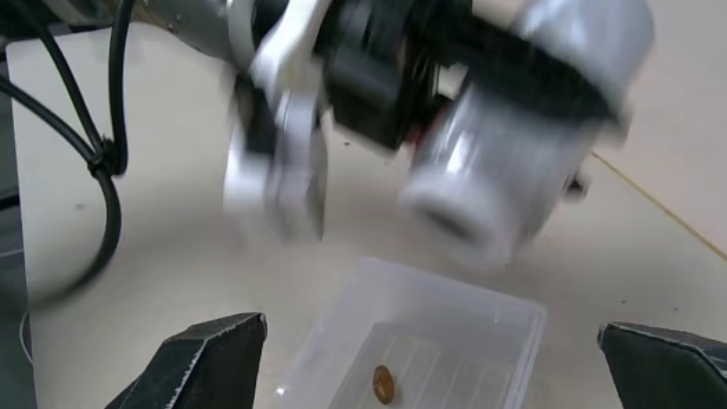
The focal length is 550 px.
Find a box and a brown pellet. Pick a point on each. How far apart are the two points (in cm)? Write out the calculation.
Box: pixel (497, 315), depth ≈ 30.2 cm
Brown pellet: pixel (382, 384), depth ≈ 27.5 cm
Gap across the image ≈ 7.1 cm
Depth gap = 30.2 - 27.5 = 2.7 cm
Straight-line distance = √(gap across the image² + depth gap²) = √(7.1² + 2.7²) = 7.6 cm
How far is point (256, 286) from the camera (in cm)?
32.8
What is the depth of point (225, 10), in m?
0.207
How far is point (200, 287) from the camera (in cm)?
33.1
